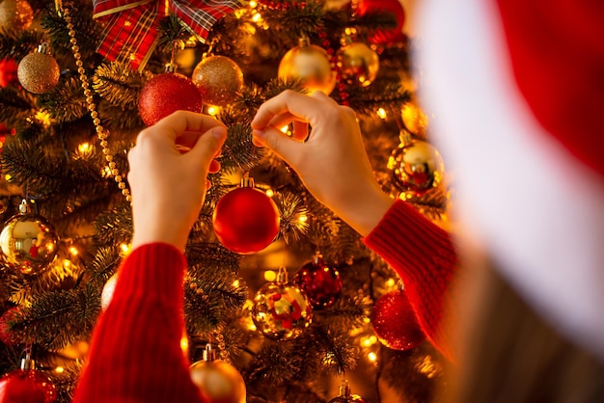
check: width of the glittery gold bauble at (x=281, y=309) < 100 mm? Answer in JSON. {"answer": true}
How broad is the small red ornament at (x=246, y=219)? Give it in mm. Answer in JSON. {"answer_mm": 65}
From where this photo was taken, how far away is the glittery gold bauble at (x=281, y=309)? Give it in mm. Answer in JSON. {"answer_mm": 1136}
